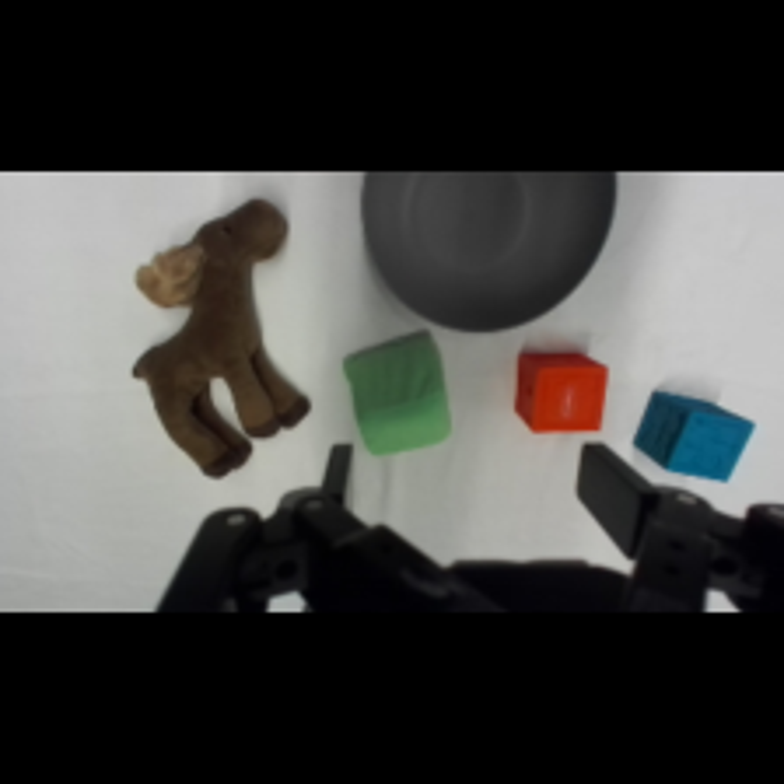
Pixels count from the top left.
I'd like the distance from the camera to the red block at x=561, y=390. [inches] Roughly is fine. 13in
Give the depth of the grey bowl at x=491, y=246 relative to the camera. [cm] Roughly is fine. 35cm
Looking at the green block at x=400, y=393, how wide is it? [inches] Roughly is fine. 3in
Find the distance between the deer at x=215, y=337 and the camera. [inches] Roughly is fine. 13in
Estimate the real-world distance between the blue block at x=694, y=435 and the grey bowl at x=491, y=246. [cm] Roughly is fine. 23cm
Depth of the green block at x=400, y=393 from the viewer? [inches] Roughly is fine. 14in
